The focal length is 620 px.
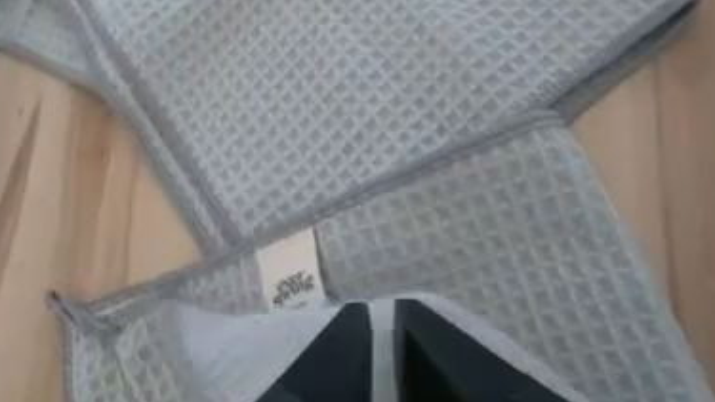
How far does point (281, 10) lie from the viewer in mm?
275

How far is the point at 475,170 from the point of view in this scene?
0.231m

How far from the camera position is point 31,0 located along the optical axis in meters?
0.327

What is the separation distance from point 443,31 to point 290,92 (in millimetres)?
67

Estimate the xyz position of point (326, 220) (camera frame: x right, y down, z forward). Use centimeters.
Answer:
(-1.2, 0.7, 23.8)

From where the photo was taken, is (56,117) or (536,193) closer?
(536,193)

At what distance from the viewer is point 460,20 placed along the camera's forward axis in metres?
0.251

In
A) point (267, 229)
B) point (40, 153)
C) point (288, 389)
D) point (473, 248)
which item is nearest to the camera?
point (288, 389)

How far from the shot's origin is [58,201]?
27.9cm

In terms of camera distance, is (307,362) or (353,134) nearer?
(307,362)

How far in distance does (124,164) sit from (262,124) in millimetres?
70

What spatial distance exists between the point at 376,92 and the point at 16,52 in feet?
0.669

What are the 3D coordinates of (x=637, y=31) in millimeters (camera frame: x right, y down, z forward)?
(101, -61, 231)

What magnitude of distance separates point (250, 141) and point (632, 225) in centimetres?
14.8

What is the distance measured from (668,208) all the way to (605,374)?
6.0 centimetres

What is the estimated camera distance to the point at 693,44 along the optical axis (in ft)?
0.758

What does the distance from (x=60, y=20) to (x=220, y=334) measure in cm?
19.9

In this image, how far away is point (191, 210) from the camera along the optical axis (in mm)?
259

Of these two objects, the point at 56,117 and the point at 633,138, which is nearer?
the point at 633,138

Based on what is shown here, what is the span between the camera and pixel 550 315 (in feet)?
0.693

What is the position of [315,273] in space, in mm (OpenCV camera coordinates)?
(-17, 28, 235)

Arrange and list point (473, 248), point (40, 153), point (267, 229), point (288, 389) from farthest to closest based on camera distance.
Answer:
point (40, 153), point (267, 229), point (473, 248), point (288, 389)

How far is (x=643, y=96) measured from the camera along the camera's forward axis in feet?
0.753
